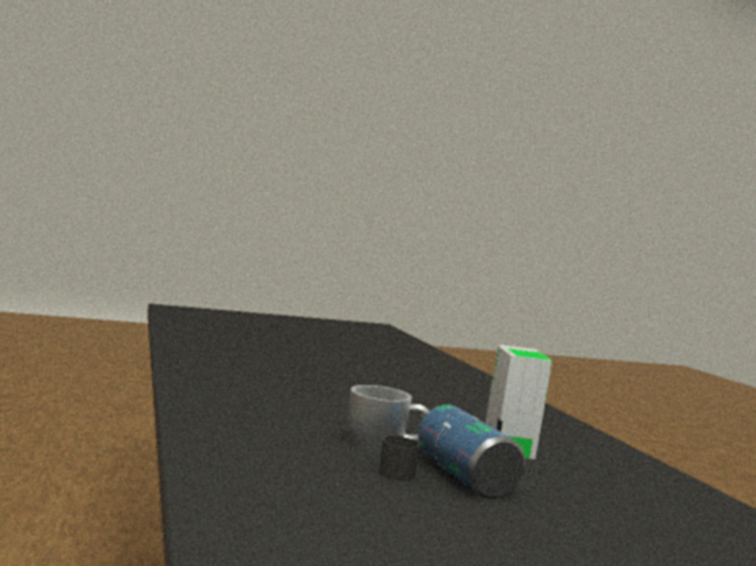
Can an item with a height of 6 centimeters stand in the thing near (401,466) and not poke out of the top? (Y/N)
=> N.
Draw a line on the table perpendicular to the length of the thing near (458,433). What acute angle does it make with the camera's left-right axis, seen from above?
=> 24°.
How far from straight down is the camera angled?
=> 86°.
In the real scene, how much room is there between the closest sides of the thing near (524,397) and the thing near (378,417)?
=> 10 centimeters.
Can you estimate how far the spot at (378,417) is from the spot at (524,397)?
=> 19 centimeters.
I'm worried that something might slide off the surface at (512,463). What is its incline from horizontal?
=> 90°.
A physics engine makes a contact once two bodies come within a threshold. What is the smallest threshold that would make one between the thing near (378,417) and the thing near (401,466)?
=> 4 centimeters.
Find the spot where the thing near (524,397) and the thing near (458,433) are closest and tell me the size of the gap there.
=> 6 centimeters.
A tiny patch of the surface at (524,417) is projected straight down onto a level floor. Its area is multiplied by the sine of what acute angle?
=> 0°.
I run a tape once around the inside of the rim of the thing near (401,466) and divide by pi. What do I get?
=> 4 centimeters.
